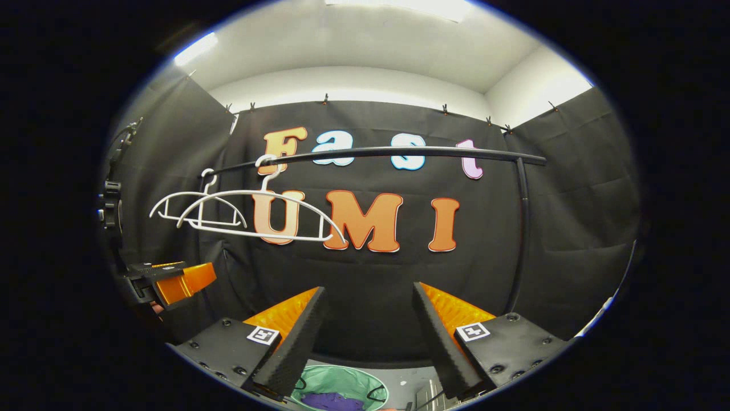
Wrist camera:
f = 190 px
1. Give me the range from the camera to pixel 450,182. A rough figure will do.
94 cm or so.
2. Camera-to-black rail at pixel 399,152 range? A rough figure will do.
Estimated at 29 cm.
3. From the viewpoint of this shot, is pixel 396,169 under 45 cm away? Return a boolean.
false
4. Estimate how far pixel 388,223 lies from the black rail at pixel 399,152 in the physical scene. A rough figure will do.
About 63 cm.
5. At what distance from the camera does pixel 385,185 appear? A rough figure will do.
Approximately 92 cm.
6. Of the two, pixel 499,275 and pixel 432,112, which is closest to the camera?
Pixel 499,275 is nearer the lens.
7. is pixel 388,223 more distant from the lens than pixel 430,78
Return a boolean.
false
8. How far is pixel 432,112 from pixel 396,169? A rough figure will do.
Best guess: 58 cm.
